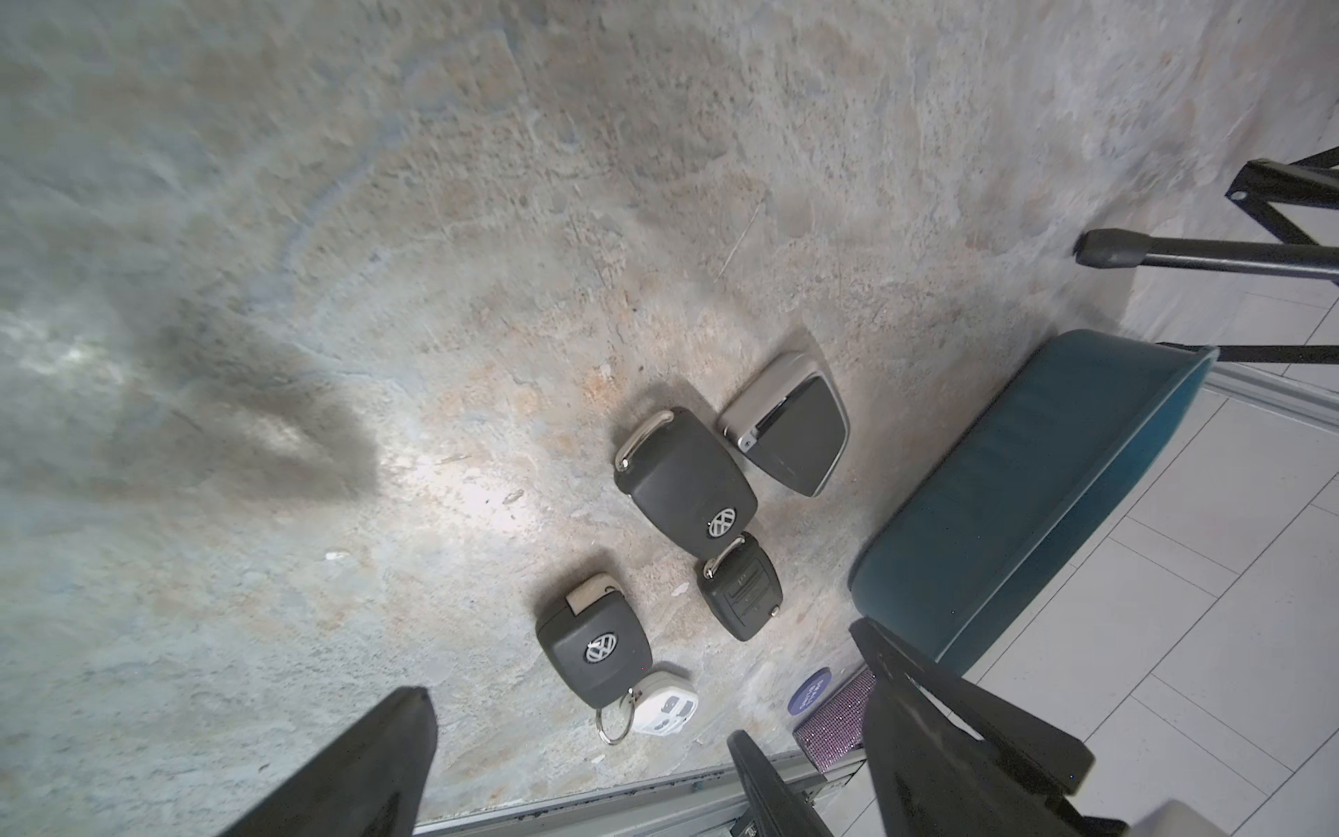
If you faced the camera, which of your ears, left or right, would be farther from the dark teal storage box at (1071, 434)? right
If this image were split down the middle into two tiles, which tile would lack the part of the dark teal storage box at (1071, 434), left or right? left
